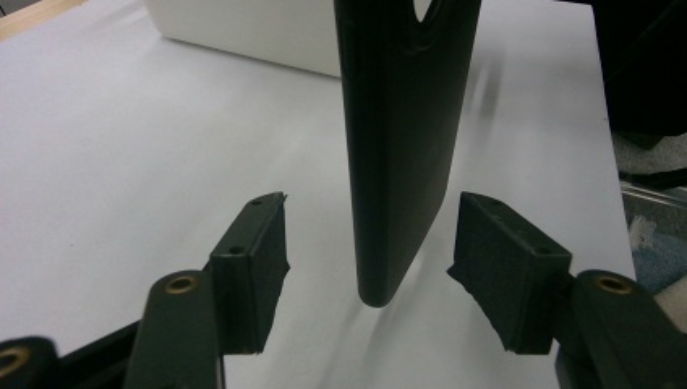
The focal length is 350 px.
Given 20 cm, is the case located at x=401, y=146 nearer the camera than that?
yes
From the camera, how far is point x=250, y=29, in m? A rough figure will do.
0.27 m
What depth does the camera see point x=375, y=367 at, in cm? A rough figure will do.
15 cm
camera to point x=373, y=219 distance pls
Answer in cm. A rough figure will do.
10 cm
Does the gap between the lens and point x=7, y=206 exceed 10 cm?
yes
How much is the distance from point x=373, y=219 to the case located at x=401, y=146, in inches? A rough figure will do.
1 in
